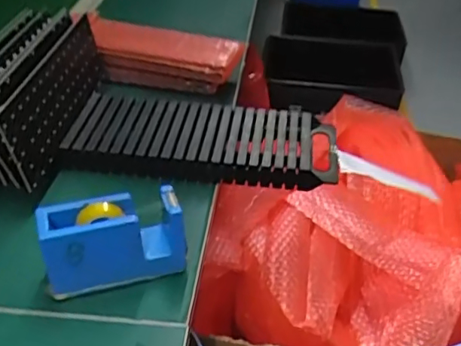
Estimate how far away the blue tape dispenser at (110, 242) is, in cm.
51.7
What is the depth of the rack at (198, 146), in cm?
69.6
